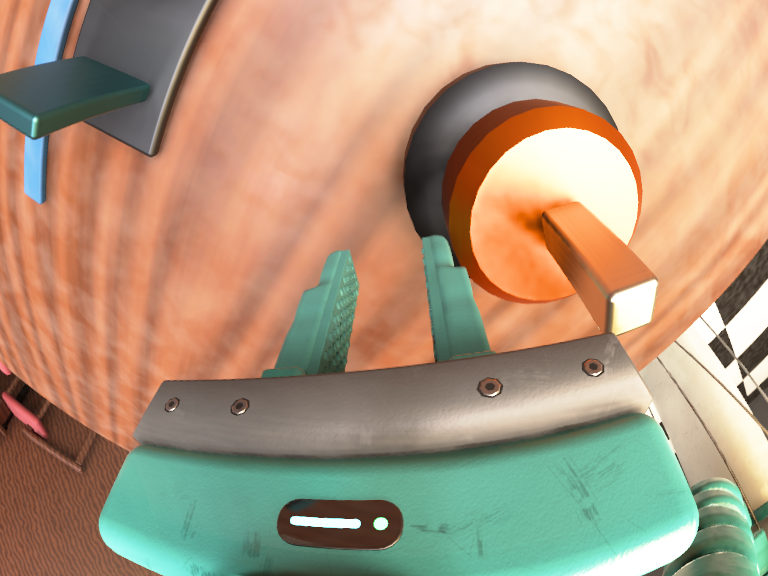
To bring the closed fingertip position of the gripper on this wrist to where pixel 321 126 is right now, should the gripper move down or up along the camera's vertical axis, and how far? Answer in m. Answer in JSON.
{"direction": "up", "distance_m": 0.078}

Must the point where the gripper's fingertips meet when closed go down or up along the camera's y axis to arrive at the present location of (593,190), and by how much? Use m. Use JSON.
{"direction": "up", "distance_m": 0.030}

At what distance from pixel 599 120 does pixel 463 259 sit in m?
0.087

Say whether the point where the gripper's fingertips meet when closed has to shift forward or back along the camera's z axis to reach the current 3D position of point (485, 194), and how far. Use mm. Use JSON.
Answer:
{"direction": "back", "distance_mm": 26}

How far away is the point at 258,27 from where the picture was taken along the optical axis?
0.136 meters

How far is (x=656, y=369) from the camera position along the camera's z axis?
0.721m

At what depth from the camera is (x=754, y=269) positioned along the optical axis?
1.060 meters

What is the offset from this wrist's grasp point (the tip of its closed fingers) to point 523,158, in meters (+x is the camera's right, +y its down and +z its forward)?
(0.051, -0.038, -0.035)

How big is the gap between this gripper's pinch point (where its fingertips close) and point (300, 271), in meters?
0.097

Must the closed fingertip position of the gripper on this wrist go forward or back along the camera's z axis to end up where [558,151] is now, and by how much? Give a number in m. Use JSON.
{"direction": "back", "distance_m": 0.039}

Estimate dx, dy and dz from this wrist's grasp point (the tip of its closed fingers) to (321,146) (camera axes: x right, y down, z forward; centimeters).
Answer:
(-3.8, -6.8, 2.6)

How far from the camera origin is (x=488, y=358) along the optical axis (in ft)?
0.209

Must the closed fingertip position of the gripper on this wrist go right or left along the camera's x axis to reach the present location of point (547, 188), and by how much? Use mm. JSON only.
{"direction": "right", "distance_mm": 64}

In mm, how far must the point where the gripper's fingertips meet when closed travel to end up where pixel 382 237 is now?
63

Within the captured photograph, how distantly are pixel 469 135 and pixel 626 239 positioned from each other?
0.090 metres

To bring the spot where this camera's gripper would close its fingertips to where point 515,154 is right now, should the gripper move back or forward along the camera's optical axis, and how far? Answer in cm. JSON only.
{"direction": "back", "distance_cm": 3.6}

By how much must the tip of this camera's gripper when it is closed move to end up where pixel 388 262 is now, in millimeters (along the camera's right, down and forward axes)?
(1, -5, 71)

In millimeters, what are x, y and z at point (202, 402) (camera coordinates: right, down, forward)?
(-41, 26, 67)

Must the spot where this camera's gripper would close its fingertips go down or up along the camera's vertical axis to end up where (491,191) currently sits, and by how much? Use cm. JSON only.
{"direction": "up", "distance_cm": 2.6}

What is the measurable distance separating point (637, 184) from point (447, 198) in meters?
0.090
